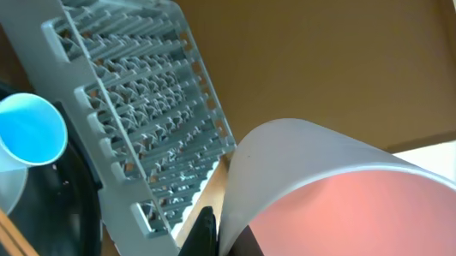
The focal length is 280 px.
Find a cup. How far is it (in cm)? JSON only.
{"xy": [14, 139], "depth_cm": 31.3}
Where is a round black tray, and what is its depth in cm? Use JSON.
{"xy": [56, 214], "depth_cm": 37.2}
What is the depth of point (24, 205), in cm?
33.8
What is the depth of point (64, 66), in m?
0.388
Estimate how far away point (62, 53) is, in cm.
38.7
